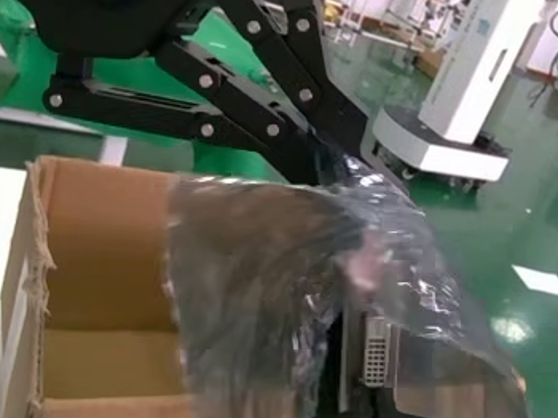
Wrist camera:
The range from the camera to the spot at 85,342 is 0.562 metres.
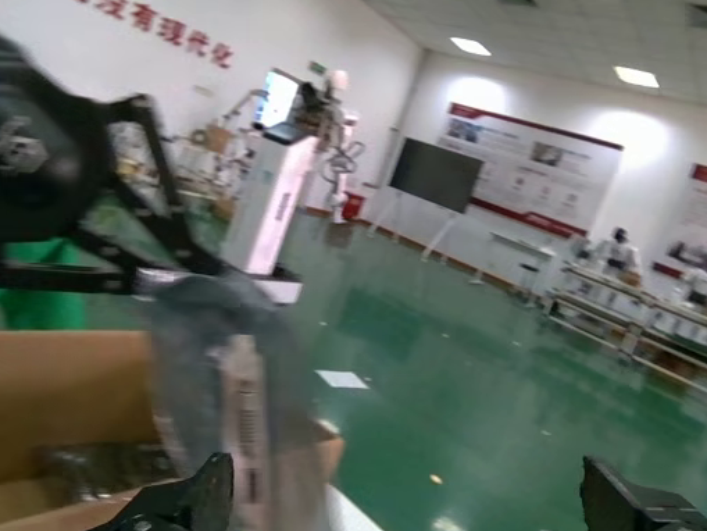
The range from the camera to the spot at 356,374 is 3.077 metres.
